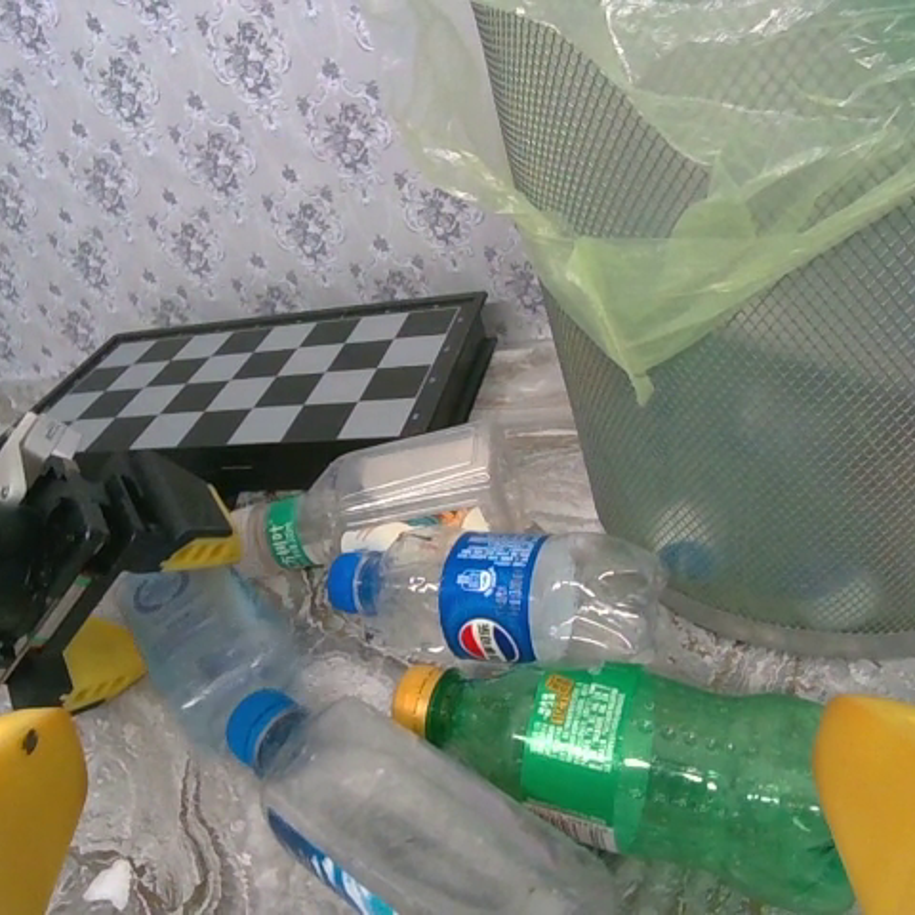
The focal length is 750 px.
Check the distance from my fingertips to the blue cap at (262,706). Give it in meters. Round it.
0.23 meters
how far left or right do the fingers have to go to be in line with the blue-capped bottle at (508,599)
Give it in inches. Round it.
Right 1 inch
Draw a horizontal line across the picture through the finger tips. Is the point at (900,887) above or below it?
Below
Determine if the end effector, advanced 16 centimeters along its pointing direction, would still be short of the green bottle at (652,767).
No
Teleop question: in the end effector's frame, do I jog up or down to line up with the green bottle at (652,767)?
Down
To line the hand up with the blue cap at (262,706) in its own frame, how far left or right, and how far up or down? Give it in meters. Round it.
Left 0.07 meters, down 0.15 meters
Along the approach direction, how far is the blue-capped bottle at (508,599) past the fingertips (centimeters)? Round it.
18 centimeters
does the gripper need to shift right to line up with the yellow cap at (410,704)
No
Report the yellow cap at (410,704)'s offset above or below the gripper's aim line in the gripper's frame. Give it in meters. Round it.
Down 0.13 meters
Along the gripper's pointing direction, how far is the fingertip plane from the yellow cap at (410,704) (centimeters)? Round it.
15 centimeters
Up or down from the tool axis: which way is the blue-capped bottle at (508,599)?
Down
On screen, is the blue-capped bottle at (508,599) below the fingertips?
No
